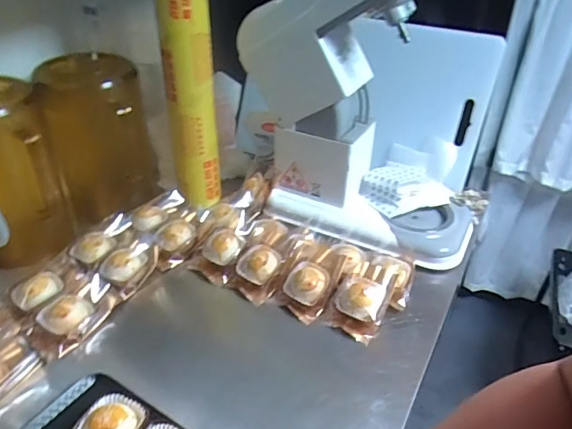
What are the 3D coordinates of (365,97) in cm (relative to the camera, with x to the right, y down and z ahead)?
(15.5, -22.7, 92.8)

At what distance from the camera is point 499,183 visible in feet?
5.901

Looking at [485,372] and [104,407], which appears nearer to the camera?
[104,407]

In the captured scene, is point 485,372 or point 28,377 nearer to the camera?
point 28,377

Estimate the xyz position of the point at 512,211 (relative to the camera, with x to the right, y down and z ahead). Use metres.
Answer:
(0.872, -0.011, 1.829)

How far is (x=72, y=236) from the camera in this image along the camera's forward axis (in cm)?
95.5

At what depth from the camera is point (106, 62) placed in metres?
0.902

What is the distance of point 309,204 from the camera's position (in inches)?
39.45

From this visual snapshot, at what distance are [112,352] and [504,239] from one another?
4.984 ft

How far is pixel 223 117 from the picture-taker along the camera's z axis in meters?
1.205

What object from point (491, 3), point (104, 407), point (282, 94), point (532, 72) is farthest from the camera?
point (532, 72)

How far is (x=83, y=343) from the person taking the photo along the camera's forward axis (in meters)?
0.717

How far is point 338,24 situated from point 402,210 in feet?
1.250

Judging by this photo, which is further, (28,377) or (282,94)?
(282,94)

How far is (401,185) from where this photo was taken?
942 millimetres

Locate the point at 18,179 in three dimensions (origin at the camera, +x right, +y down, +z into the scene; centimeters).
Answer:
(-42.9, -5.6, 77.2)

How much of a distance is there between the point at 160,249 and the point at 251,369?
1.517 ft

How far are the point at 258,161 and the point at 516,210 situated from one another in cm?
116.3

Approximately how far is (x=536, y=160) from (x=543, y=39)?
1.367 ft

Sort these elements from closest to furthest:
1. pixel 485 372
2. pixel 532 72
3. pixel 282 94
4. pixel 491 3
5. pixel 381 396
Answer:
pixel 381 396 → pixel 491 3 → pixel 282 94 → pixel 532 72 → pixel 485 372

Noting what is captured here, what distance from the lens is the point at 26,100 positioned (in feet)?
2.603

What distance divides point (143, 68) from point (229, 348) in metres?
0.659

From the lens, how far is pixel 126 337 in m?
1.098
